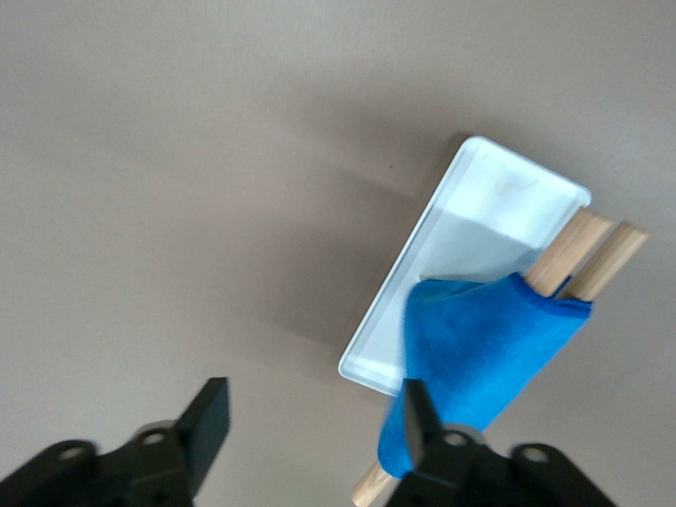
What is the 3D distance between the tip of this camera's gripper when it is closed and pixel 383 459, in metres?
0.127

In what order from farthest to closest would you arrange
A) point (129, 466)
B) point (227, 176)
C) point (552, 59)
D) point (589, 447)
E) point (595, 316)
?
point (589, 447)
point (595, 316)
point (227, 176)
point (552, 59)
point (129, 466)

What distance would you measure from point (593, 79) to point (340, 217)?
204mm

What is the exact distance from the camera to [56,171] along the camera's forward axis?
0.332m

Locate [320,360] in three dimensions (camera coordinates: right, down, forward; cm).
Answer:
(-2.0, 9.8, 39.2)

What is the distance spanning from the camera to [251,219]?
0.339m

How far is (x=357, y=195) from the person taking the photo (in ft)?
1.067

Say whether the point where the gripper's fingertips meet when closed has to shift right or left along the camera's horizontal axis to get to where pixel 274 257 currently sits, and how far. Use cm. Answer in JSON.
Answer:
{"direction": "left", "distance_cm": 4.7}

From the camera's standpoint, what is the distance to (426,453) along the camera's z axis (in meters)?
0.109

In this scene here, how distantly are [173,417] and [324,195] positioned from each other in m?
0.296

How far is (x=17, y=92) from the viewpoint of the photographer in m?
0.309

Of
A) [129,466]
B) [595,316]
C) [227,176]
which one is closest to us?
[129,466]

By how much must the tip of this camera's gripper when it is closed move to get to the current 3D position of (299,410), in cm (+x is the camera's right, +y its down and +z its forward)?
(-3.3, 9.4, 25.5)

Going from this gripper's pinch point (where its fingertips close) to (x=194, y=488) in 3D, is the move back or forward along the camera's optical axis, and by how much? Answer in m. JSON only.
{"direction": "back", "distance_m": 0.045}

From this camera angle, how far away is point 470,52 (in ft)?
0.917

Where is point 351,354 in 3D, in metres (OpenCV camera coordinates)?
(0.009, 0.090, 0.381)

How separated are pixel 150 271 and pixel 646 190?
0.412 meters

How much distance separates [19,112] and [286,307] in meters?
0.261

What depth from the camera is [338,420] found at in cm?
42.1

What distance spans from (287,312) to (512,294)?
215mm

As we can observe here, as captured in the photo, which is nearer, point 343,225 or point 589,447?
point 343,225

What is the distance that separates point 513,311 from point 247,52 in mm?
245

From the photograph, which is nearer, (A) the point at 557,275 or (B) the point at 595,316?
(A) the point at 557,275

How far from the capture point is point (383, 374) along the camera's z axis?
1.278ft

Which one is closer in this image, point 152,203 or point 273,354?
point 152,203

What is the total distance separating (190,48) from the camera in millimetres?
289

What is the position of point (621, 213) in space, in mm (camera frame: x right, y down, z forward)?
(219, -35, 317)
